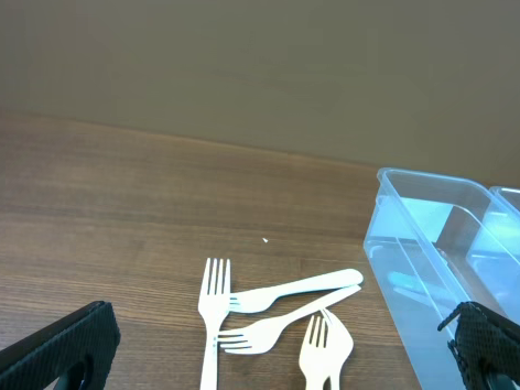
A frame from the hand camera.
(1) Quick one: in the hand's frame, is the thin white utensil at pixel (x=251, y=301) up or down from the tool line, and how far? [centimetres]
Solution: Down by 15.5 centimeters
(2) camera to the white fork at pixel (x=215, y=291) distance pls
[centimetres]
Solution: Roughly 32.6 centimeters
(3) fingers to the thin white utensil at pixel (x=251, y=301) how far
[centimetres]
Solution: Roughly 23.5 centimeters
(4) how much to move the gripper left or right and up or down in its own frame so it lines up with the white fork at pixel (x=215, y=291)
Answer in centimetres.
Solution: Left by 6.4 centimeters and down by 15.3 centimeters
